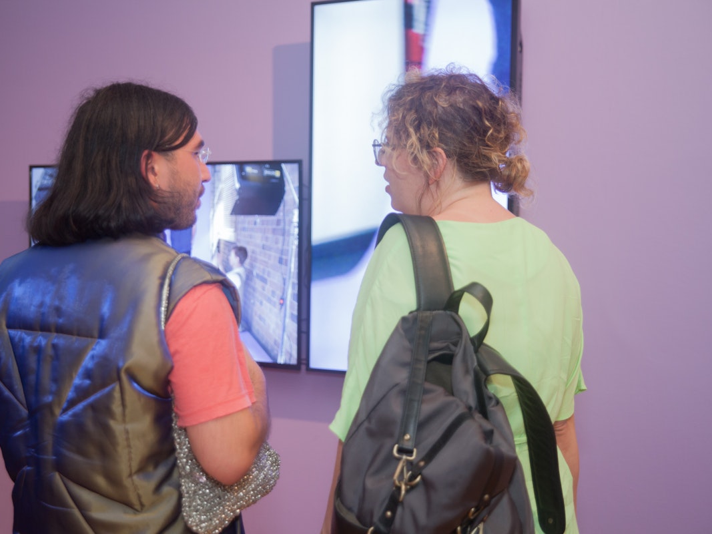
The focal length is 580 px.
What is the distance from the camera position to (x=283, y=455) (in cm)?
225

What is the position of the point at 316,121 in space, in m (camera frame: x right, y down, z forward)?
(-0.14, -0.50, 1.99)

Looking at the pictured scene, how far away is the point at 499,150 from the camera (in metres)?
1.04

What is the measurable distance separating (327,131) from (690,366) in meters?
1.41

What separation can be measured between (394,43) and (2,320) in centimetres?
142

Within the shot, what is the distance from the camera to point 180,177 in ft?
3.62

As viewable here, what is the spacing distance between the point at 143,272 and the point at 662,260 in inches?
64.2

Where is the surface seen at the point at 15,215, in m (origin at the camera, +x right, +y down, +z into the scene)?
(-1.54, -0.23, 2.58)

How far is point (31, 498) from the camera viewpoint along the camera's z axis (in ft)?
3.42

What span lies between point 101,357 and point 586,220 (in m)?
1.57

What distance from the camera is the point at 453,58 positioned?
187 cm

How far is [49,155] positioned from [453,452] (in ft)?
7.89

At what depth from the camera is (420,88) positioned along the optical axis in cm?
107

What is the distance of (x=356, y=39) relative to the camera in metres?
1.94

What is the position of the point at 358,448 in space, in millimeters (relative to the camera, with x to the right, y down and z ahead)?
(4, 269, 858)

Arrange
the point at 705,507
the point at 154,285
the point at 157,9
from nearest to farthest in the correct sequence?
the point at 154,285, the point at 705,507, the point at 157,9

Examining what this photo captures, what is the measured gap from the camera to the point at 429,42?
188 cm

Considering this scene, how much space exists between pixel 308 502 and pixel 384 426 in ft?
5.07

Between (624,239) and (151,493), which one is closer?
(151,493)

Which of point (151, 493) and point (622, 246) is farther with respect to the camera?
point (622, 246)

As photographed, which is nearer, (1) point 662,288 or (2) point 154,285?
(2) point 154,285

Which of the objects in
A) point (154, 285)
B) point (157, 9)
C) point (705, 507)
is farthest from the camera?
point (157, 9)

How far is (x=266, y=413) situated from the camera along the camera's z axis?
1.08m
